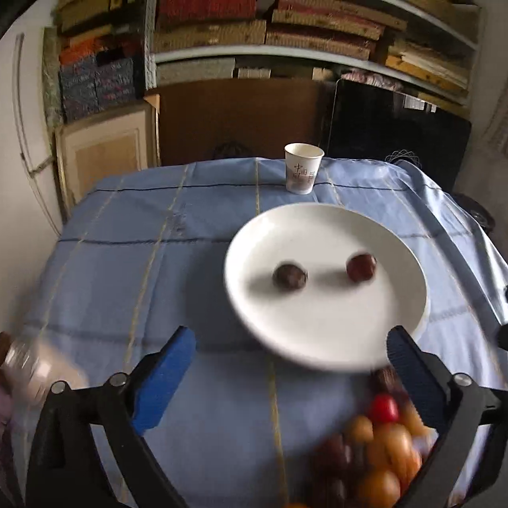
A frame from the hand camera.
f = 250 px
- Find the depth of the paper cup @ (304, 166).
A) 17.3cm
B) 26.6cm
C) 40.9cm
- C
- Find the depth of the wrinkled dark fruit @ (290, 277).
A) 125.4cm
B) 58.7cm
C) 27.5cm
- C
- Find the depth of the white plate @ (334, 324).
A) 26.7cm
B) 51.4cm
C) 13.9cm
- A
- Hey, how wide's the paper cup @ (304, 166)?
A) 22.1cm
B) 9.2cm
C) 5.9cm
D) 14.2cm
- C
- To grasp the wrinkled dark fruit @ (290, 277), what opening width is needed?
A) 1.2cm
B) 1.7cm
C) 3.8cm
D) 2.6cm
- C
